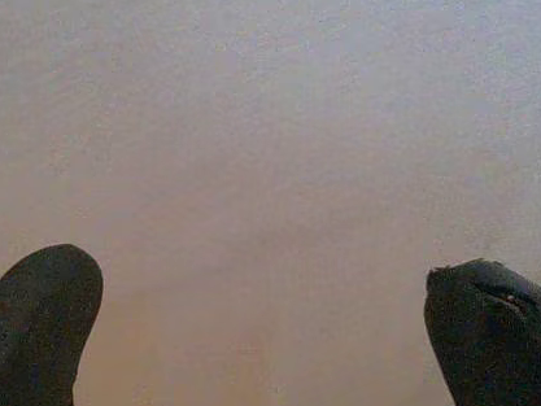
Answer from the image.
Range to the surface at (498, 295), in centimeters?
8.2 cm

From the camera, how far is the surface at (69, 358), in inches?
3.1 in

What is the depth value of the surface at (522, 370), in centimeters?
7.4 cm

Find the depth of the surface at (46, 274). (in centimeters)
8.1 cm

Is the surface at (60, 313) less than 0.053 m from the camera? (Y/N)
N

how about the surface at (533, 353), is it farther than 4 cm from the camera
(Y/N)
Y

